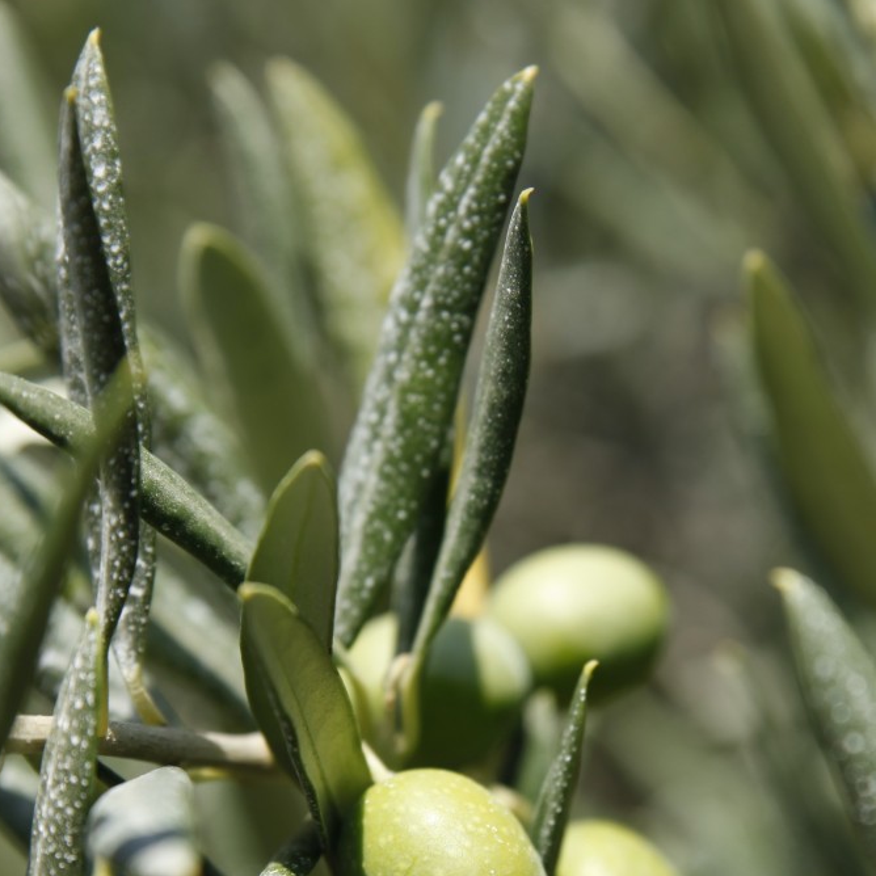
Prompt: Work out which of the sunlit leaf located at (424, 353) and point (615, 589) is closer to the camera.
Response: It looks like the sunlit leaf located at (424, 353) is nearer.

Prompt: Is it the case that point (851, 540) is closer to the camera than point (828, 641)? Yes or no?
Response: No.

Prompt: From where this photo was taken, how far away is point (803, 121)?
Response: It's roughly 27.2 cm from the lens.

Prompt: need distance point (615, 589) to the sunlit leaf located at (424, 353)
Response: approx 4.2 cm

